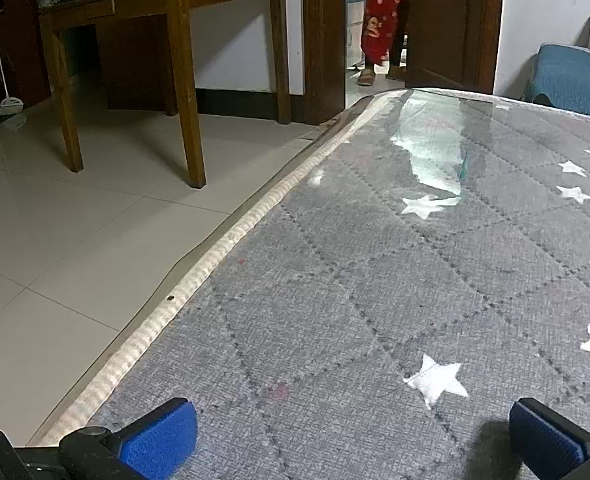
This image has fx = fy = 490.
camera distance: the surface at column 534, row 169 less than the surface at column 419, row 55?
Yes.
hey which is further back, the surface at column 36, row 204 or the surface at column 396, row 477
The surface at column 36, row 204.
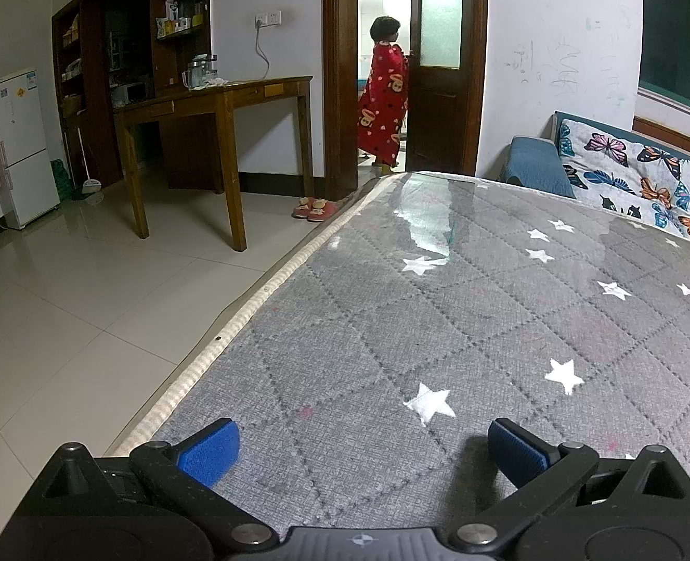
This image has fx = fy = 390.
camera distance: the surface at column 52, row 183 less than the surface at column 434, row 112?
No.
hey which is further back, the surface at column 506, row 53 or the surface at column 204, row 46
The surface at column 204, row 46.
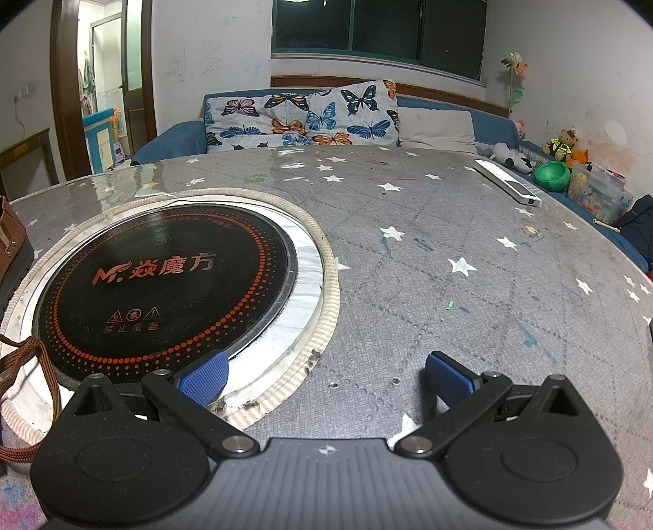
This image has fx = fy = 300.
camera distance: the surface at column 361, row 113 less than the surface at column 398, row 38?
Yes.
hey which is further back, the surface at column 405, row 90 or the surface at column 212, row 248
The surface at column 405, row 90.
